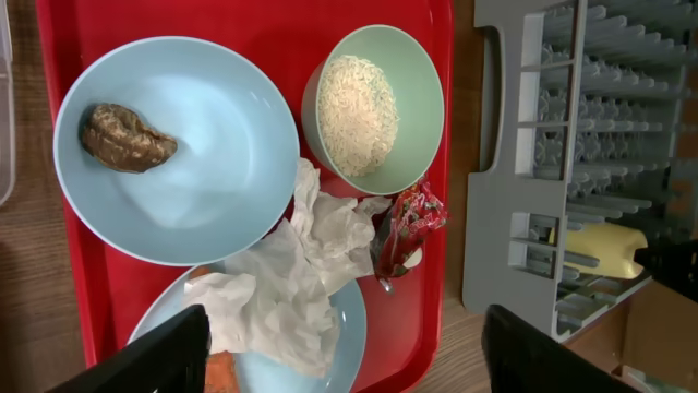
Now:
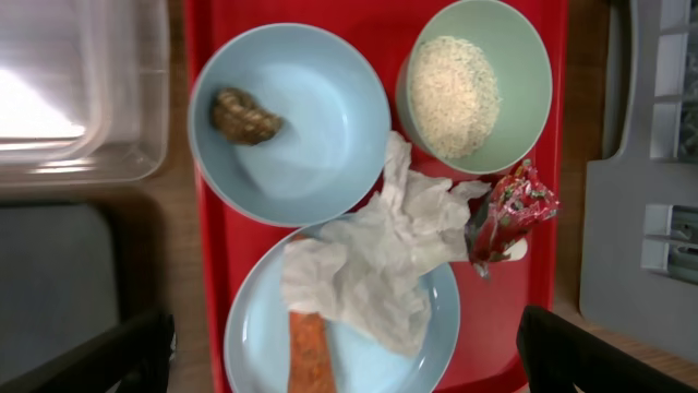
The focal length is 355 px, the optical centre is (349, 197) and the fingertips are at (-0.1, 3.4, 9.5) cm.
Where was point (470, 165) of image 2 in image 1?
[374, 186]
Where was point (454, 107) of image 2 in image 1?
[358, 127]
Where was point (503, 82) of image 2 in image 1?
[401, 102]
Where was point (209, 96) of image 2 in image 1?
[80, 115]
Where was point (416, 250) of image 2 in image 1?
[326, 274]
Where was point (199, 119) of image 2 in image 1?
[67, 145]
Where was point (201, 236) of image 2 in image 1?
[74, 282]
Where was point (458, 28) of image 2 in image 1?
[362, 50]
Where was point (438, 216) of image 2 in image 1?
[347, 238]
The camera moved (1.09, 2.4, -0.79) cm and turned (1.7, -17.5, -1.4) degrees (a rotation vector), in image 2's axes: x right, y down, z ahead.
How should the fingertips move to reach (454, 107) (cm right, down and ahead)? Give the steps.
Match in image 1: (358, 127)
Lens distortion: small
Without the rotation = (358, 127) rotated by (-1.7, 17.5, 1.4) degrees = (472, 136)
Shift in y = 136 - 107 = 29 px
Pixels from centre = 136 - 197 = -61 px
Depth = (focal length * move down - pixels from centre * move ahead) / shift = (355 * 2.4 - (-61) * (-0.79)) / 29 = (852 - 48.19) / 29 = 803.81 / 29 = 27.7 cm
Right of the camera = (x - centre x) * depth / focal length = (454 - 349) * 27.7 / 355 = 8.2 cm
Down from the camera = (y - centre y) * depth / focal length = (107 - 197) * 27.7 / 355 = -7.0 cm
From the fingertips = (right, down, depth) - fingertips = (8.2, -7.0, 27.7) - (-0.1, 3.4, 9.5) = (8.3, -10.4, 18.2) cm
Would the fingertips close on that exact spot? no
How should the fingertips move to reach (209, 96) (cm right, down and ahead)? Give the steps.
Match in image 1: (80, 115)
Lens distortion: small
Without the rotation = (80, 115) rotated by (-1.7, 17.5, 1.4) degrees = (225, 133)
Shift in y = 133 - 96 = 37 px
Pixels from centre = 133 - 197 = -64 px
Depth = (focal length * move down - pixels from centre * move ahead) / shift = (355 * 2.4 - (-64) * (-0.79)) / 37 = (852 - 50.56) / 37 = 801.44 / 37 = 21.7 cm
Right of the camera = (x - centre x) * depth / focal length = (209 - 349) * 21.7 / 355 = -8.6 cm
Down from the camera = (y - centre y) * depth / focal length = (96 - 197) * 21.7 / 355 = -6.2 cm
From the fingertips = (right, down, depth) - fingertips = (-8.6, -6.2, 21.7) - (-0.1, 3.4, 9.5) = (-8.5, -9.6, 12.2) cm
Would the fingertips close on that exact spot? no
